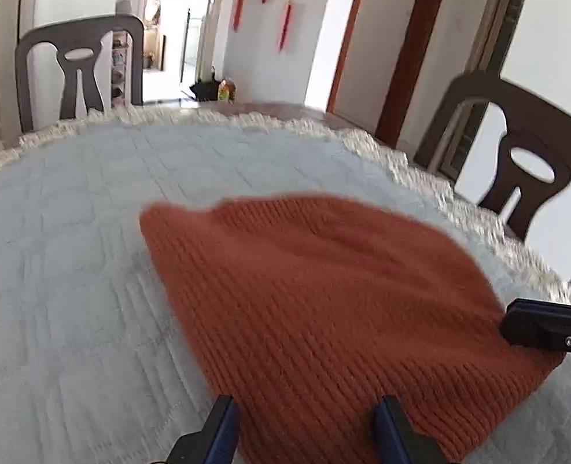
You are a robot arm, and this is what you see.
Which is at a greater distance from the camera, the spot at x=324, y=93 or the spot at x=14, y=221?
the spot at x=324, y=93
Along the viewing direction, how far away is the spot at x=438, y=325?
162 millimeters
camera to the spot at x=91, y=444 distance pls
118 millimeters
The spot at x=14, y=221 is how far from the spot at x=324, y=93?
2401 millimeters
